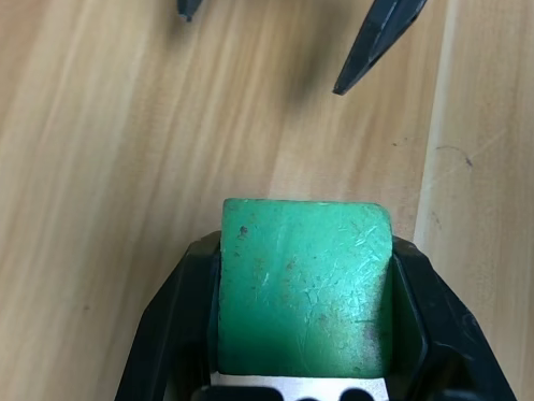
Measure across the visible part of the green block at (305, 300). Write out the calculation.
Actual size: about 3.9 cm
Edges: (303, 377), (309, 203)
Size in the image = sqrt((309 - 303)^2 + (377 - 203)^2) = 174 px
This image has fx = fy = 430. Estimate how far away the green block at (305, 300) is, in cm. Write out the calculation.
Depth = focal length * actual size / size in the image = 430 * 3.9 / 174 = 9.6 cm
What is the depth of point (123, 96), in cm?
22.3
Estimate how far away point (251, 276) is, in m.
0.10
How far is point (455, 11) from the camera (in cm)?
25.4
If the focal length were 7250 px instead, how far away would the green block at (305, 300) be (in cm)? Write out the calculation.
Depth = focal length * actual size / size in the image = 7250 * 3.9 / 174 = 162.5 cm
